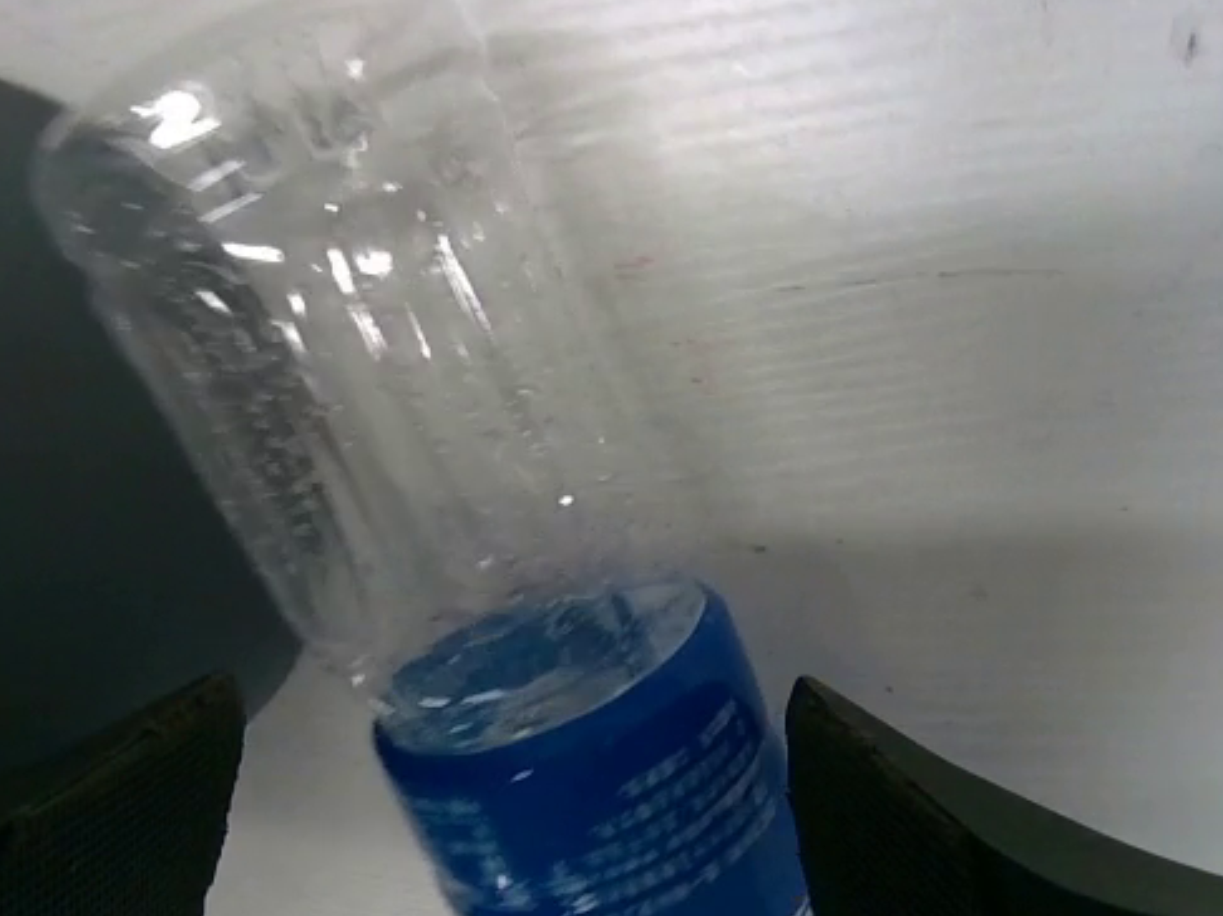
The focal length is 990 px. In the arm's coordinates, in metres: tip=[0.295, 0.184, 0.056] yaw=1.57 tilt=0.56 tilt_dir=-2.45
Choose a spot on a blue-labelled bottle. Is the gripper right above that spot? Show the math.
Blue-labelled bottle: pixel (298, 222)
Going straight down, the gripper lands at: (512, 698)
Offset right in the image: about -0.051 m
Offset up in the image: about 0.062 m
Image right, in the arm's axes = (cos(yaw), sin(yaw)) = (cos(1.57), sin(1.57)) = (0.001, 1.000)
Image up, in the arm's axes = (-sin(yaw), cos(yaw)) = (-1.000, 0.001)
Move = offset right * image right + offset up * image up = -0.051 * (0.001, 1.000) + 0.062 * (-1.000, 0.001) = (-0.062, -0.051) m
Target = tip + move = (0.295, 0.184) + (-0.062, -0.051) = (0.233, 0.133) m
Distance to move = sqrt((-0.062)^2 + (-0.051)^2) = 0.080 m
Lined up (within 0.02 m)? 0.080 >= 0.02, so no
